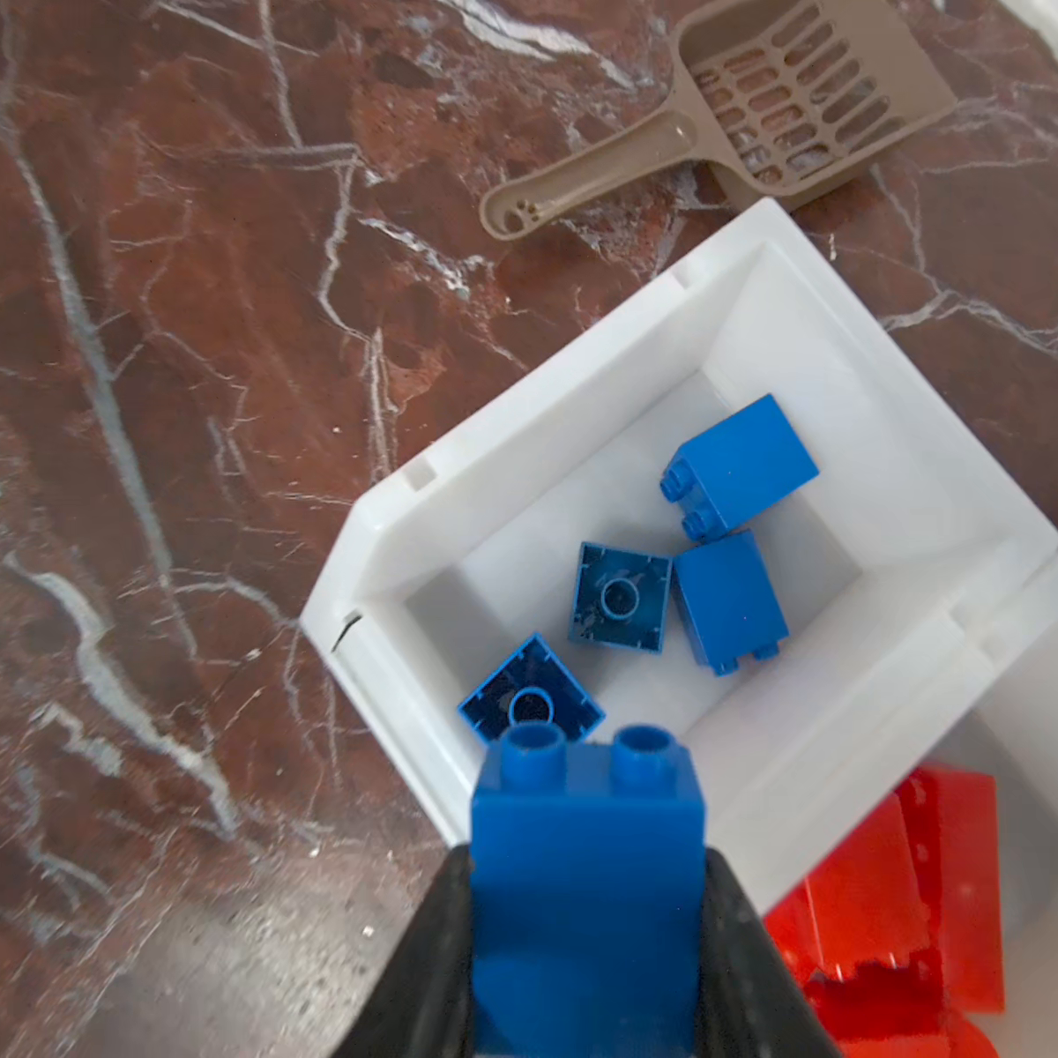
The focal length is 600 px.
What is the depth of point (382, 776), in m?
0.213
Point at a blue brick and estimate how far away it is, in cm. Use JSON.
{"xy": [586, 852], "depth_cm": 7.9}
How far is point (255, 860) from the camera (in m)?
0.206
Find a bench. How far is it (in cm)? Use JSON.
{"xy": [26, 459], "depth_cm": 22.6}
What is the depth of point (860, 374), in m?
0.169
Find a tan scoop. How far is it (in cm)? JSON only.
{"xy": [760, 100], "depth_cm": 27.2}
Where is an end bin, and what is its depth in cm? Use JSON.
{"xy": [383, 549], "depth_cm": 16.0}
